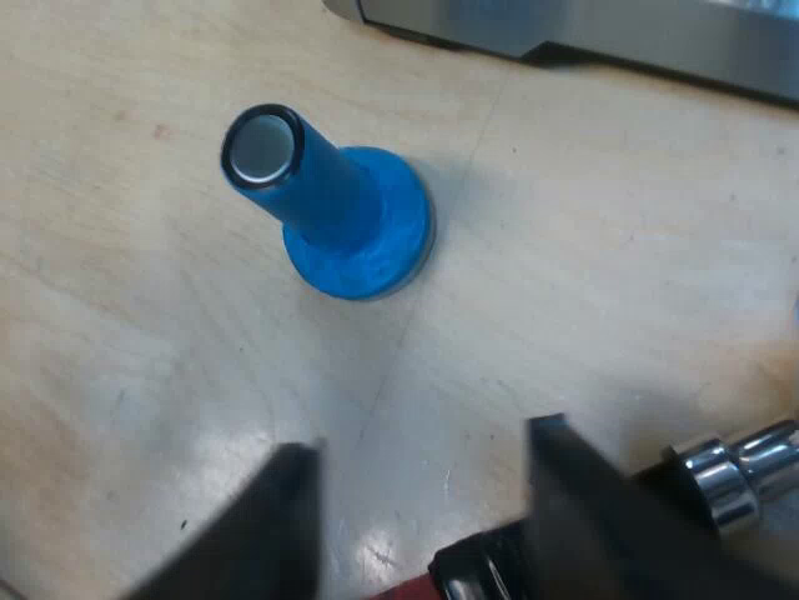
Prompt: How broad is the blue tamper near (337, 206)?
(A) 8.5 cm (B) 4.2 cm
Response: (B)

